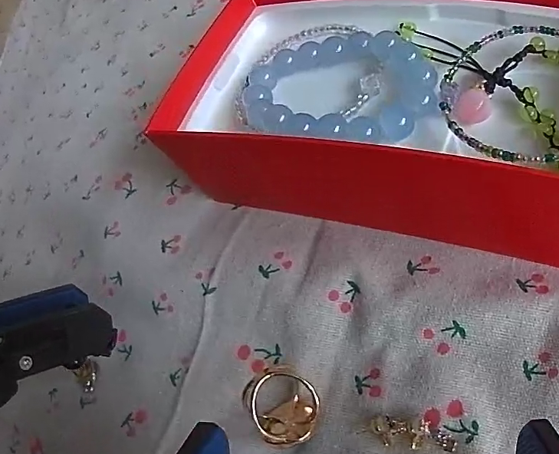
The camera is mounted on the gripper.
3D dist the spot at (x=95, y=383) to the spot at (x=558, y=295) = 203 millimetres.
the spot at (x=527, y=263) vs the spot at (x=156, y=167) nearer = The spot at (x=527, y=263).
distance between the spot at (x=527, y=263) and the spot at (x=316, y=212) = 84 millimetres.
Distance (the spot at (x=389, y=393), the spot at (x=156, y=167)) = 170 millimetres.
